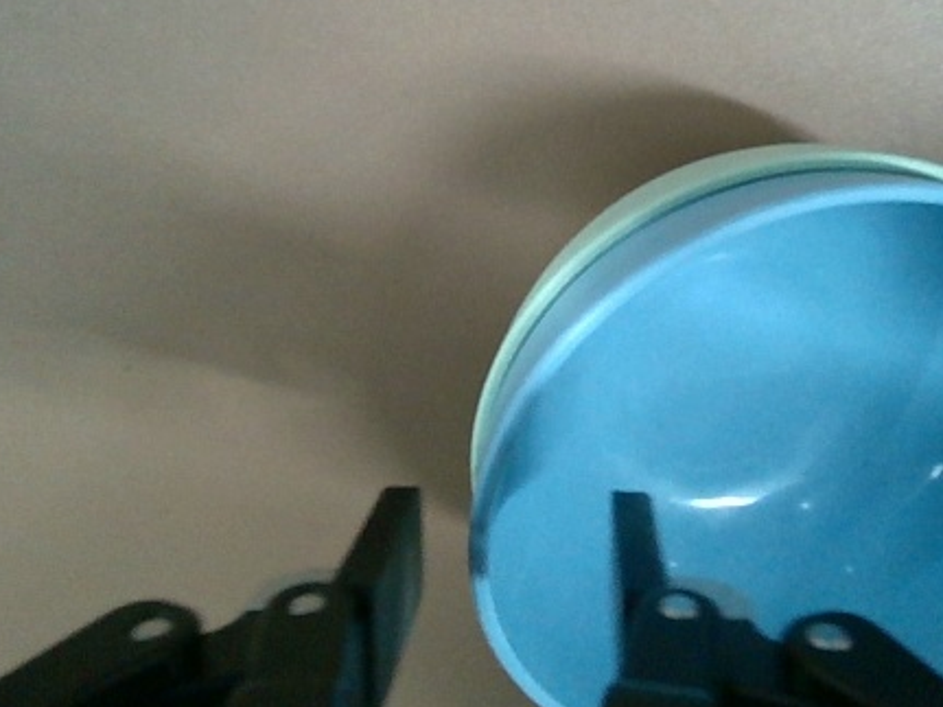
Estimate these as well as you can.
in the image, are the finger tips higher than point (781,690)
Yes.
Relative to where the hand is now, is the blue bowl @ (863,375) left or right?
Should be right.
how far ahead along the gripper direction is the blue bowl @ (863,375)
5.0 centimetres along the approach axis.
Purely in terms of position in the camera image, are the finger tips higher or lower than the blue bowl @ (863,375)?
The finger tips are lower in the camera image.
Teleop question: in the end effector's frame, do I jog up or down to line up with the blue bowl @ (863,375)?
The gripper should go up.
